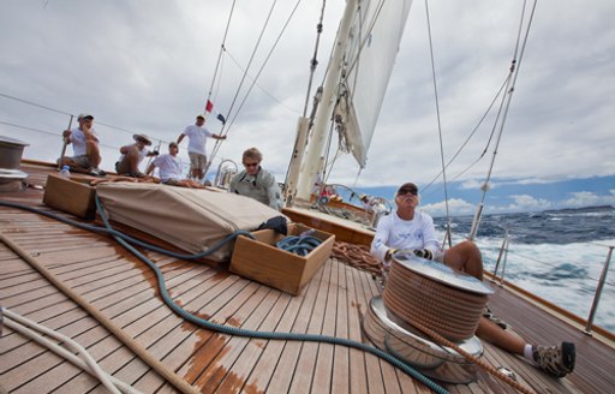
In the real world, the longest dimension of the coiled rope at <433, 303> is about 0.46 m.
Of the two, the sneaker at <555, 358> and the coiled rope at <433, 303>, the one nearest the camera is the coiled rope.
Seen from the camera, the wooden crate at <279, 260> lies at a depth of 1.80 m.
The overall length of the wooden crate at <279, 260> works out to 0.57 m.
